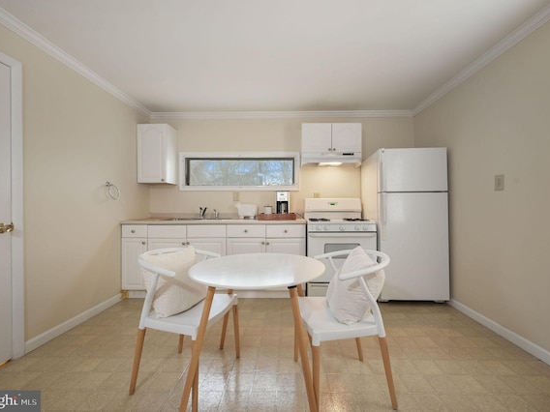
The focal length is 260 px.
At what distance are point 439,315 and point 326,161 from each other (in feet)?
6.91

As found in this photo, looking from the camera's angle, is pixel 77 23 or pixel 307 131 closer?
pixel 77 23

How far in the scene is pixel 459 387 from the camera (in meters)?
1.55

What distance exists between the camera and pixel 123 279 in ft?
10.3

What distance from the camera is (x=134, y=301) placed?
310 centimetres

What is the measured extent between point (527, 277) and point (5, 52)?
13.4 feet

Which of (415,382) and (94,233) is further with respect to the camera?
(94,233)

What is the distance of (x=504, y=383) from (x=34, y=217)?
3458 mm

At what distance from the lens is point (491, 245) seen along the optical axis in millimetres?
2237

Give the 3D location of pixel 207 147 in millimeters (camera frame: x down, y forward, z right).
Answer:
(-831, 3754, -946)

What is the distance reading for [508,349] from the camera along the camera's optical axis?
1.93 m

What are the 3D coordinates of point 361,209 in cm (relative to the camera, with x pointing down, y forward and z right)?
(4, 351, 118)

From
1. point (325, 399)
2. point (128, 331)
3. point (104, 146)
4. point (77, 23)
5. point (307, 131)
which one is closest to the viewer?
point (325, 399)

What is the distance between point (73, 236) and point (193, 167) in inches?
68.7

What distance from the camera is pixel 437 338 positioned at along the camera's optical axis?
6.93 ft

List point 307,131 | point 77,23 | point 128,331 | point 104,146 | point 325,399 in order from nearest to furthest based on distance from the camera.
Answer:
1. point 325,399
2. point 77,23
3. point 128,331
4. point 104,146
5. point 307,131

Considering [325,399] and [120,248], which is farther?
[120,248]

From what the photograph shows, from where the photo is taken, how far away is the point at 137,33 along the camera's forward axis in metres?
2.05

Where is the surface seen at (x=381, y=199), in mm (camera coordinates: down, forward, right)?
(-71, 2860, 1187)

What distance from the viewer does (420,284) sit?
9.21ft

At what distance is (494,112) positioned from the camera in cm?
219

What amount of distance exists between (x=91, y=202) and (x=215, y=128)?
1.81 m

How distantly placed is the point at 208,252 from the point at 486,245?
95.0 inches
